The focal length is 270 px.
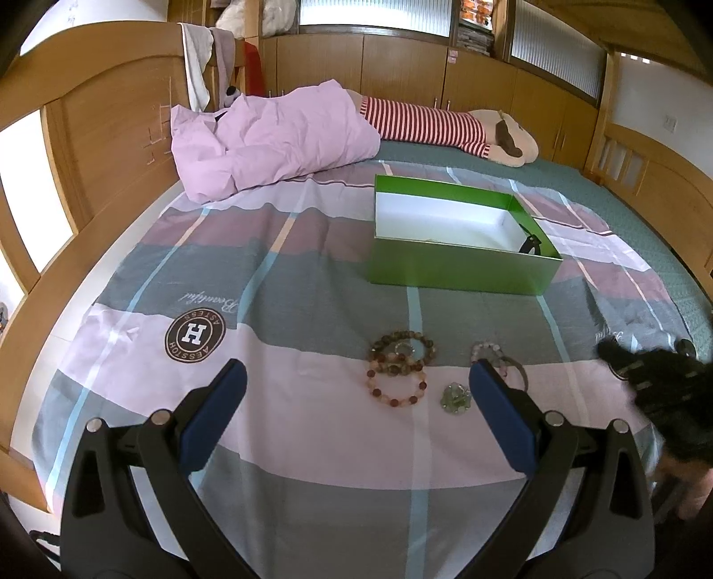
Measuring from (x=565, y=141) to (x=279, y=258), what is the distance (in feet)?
5.531

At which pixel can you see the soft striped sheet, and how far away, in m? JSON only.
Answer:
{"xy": [312, 423], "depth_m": 0.216}

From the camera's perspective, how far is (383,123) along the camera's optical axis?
89.9 cm

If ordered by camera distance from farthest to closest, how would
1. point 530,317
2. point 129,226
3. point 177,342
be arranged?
point 129,226
point 530,317
point 177,342

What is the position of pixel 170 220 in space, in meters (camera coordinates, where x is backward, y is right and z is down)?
(-0.448, -0.375, -0.125)

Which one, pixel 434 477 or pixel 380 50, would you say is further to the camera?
pixel 380 50

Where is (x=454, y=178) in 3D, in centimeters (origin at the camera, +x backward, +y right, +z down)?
(-67.7, 26.8, -28.6)

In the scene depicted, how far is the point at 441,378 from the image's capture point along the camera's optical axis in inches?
10.10

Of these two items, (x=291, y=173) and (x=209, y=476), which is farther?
(x=291, y=173)

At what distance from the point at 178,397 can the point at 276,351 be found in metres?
0.117

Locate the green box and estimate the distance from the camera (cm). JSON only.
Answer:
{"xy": [459, 267], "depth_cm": 32.5}

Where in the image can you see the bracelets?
[399, 370]

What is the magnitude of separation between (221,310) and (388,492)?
0.266 meters

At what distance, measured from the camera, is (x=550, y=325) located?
1.020ft

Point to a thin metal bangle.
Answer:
(513, 372)

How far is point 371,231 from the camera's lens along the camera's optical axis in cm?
44.4

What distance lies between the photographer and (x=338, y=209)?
0.494 metres

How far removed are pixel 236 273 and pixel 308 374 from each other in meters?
0.183

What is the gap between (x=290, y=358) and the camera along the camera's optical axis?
265mm

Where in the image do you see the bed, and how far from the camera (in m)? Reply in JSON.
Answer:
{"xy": [312, 446], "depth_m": 0.201}

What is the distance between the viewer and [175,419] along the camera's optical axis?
0.064 metres

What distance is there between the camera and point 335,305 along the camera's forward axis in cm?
32.1
